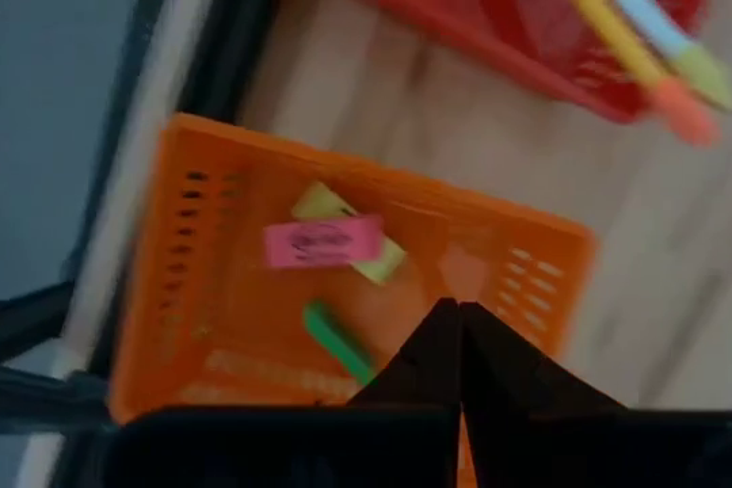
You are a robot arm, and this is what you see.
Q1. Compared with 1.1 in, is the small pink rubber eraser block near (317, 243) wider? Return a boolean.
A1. False

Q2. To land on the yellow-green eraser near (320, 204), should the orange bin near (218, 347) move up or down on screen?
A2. Up.

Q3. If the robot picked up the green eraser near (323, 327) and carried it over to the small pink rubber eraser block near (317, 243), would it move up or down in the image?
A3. Up.

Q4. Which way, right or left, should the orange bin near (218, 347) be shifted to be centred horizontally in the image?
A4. Right.

